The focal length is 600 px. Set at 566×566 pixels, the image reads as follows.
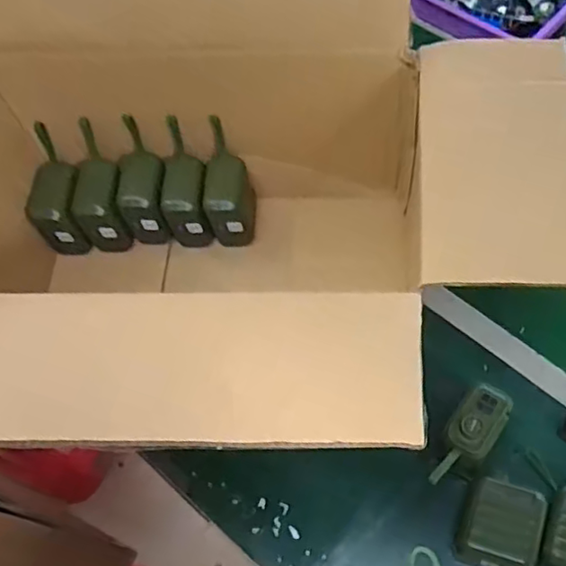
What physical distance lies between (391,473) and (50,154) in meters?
0.62

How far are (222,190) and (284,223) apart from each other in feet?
0.33

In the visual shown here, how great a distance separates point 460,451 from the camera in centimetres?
59.7

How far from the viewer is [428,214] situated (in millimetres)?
555

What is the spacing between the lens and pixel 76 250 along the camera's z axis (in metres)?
0.91

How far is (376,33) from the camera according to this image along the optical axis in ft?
3.00

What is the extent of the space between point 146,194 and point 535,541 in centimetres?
65.5

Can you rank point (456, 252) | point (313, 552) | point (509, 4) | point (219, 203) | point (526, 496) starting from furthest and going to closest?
1. point (509, 4)
2. point (219, 203)
3. point (313, 552)
4. point (526, 496)
5. point (456, 252)

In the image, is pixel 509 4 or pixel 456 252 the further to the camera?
pixel 509 4

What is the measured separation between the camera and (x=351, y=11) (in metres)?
0.90

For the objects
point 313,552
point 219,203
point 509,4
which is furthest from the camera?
point 509,4

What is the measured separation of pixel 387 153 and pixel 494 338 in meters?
0.36

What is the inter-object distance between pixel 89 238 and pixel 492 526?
2.155 ft

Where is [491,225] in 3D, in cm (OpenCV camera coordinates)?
(18.9, -5.0, 53.3)

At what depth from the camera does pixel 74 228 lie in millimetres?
885

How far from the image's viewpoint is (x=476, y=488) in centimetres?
62.3

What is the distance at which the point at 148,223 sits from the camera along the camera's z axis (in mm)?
875

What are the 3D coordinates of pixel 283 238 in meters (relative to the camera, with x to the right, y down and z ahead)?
(0.006, -0.058, 0.892)

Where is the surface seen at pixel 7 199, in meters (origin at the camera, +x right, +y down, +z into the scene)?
(-0.340, -0.095, 0.849)

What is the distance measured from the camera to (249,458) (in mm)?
716

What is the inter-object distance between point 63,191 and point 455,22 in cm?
66.7

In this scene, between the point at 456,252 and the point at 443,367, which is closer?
the point at 456,252

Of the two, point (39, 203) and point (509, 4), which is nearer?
point (39, 203)
